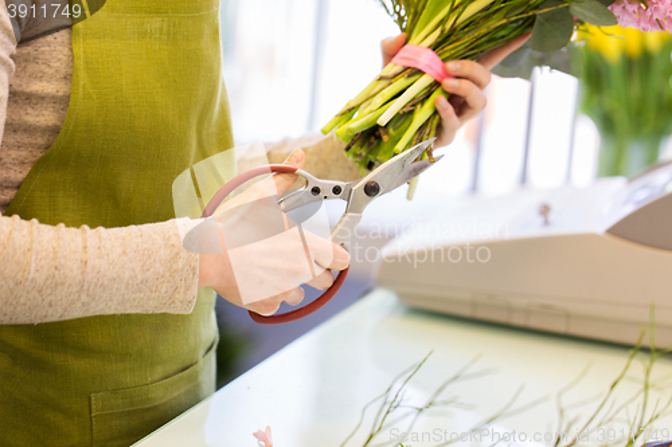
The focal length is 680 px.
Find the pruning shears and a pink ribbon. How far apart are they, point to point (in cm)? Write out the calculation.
Pruning shears: pixel (331, 192), depth ≈ 49.6 cm
Pink ribbon: pixel (422, 61), depth ≈ 55.4 cm
Gap in the image plane ≈ 13.3 cm
Depth gap = 55.4 - 49.6 = 5.8 cm
Total distance = √(gap in the image plane² + depth gap²) = √(13.3² + 5.8²) = 14.5 cm
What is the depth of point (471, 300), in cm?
77.4
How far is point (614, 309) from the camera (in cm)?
70.8
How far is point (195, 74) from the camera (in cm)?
52.0
